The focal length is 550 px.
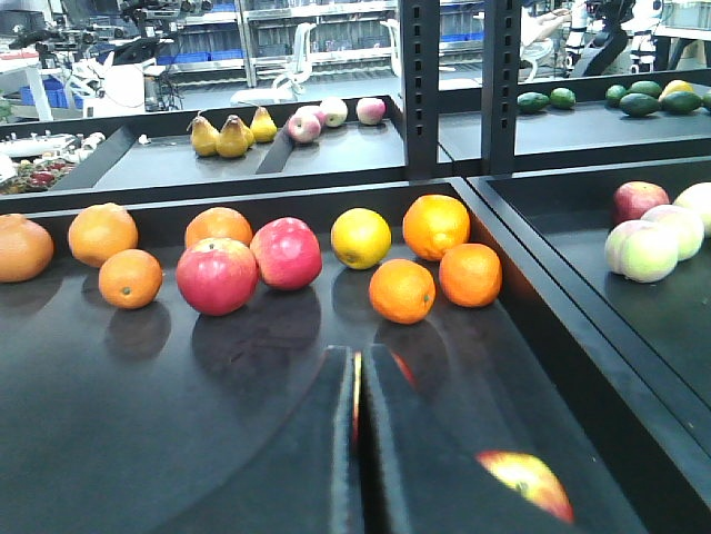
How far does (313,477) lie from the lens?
70 mm

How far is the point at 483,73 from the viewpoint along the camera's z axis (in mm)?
875

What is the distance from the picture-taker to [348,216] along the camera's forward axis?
2.478ft

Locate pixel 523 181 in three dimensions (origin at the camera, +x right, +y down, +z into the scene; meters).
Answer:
(0.276, -0.110, 0.884)

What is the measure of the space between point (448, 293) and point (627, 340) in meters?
0.221

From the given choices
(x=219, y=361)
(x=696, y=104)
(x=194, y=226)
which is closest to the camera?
(x=219, y=361)

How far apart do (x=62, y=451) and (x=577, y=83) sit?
1.643 m

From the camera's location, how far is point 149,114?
5.294ft

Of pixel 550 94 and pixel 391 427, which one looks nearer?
pixel 391 427

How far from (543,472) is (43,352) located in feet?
1.836

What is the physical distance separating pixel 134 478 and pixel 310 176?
0.625m

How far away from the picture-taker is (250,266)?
67.6 cm

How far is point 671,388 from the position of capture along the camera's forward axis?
16.06 inches

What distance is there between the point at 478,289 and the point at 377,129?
0.996 metres

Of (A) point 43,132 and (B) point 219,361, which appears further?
(A) point 43,132

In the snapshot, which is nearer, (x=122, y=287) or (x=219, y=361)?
(x=219, y=361)

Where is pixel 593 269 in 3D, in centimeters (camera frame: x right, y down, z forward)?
(31.9, 2.5, 72.8)

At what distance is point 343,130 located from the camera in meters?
1.572

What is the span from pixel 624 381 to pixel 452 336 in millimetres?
211

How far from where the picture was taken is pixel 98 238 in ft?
2.604

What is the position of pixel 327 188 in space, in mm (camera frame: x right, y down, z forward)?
(-45, -112, 992)

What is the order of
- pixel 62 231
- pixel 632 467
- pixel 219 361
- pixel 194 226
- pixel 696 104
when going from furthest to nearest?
pixel 696 104
pixel 62 231
pixel 194 226
pixel 219 361
pixel 632 467

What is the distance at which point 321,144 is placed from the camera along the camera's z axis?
1447 millimetres
